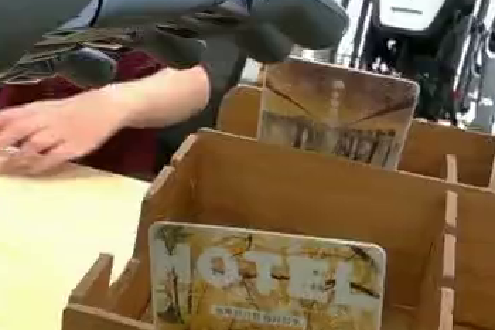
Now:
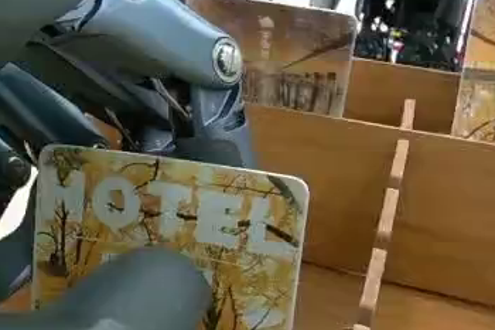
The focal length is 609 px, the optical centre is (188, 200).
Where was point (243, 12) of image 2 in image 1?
[319, 74]
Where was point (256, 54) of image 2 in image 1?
[325, 111]
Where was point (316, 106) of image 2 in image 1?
[373, 158]
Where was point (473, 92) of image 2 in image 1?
out of view
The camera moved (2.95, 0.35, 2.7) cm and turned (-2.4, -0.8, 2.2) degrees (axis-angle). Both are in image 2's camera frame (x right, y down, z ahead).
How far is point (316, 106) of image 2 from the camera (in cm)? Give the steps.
Match in image 1: (373, 158)
Lens distortion: small
Corrected for the turn = (373, 158) rotated by (2.4, 0.8, -2.2) degrees = (381, 125)
Shift in x = 381 - 316 = 65 px
Pixels from centre = 381 - 188 = 193 px
Depth = (focal length * move right - pixels from centre * move ahead) / shift = (609 * 2.95 - 193 * 2.7) / 65 = (1796.55 - 521.1) / 65 = 1275.45 / 65 = 19.6 cm
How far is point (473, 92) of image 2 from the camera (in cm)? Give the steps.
Match in image 1: out of view, so can't triangulate
Estimated depth ≈ 20.1 cm
